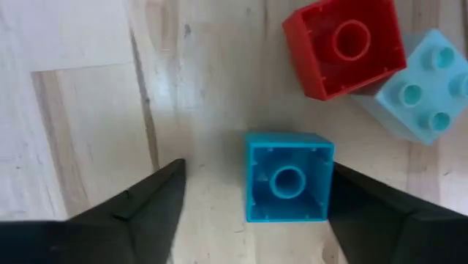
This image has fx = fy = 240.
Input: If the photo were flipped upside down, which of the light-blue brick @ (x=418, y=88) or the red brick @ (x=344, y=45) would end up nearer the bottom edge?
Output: The red brick
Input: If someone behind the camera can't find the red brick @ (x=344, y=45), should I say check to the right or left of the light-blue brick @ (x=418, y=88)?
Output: Left
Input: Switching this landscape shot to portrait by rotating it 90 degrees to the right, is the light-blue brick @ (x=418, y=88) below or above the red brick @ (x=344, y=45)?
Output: Below
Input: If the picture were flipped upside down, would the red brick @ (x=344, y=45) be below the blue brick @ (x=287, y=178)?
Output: Yes
